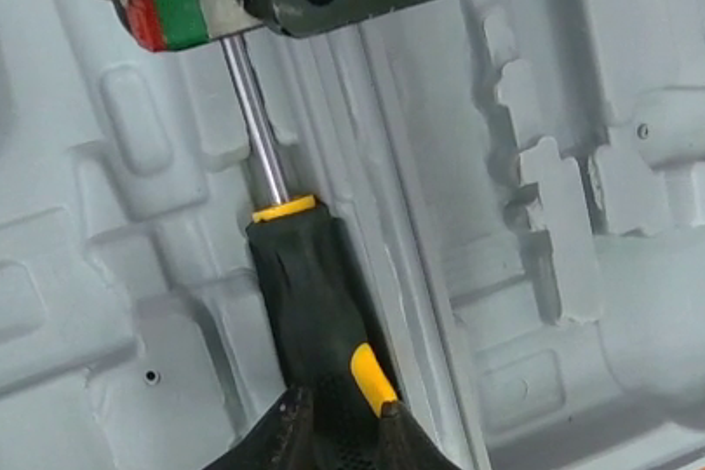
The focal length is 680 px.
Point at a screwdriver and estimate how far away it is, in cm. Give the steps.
Position in the image: (317, 302)
Edges: (266, 304), (360, 277)
Span in the image = √((360 - 266)² + (304 - 277)²) = 98 px
Physical span ≈ 2.2 cm
Distance = focal length · physical span / span in the image = 680 · 2.2 / 98 = 15.3 cm
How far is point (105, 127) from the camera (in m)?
0.143
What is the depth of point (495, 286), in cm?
17.5
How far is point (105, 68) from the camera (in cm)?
14.1
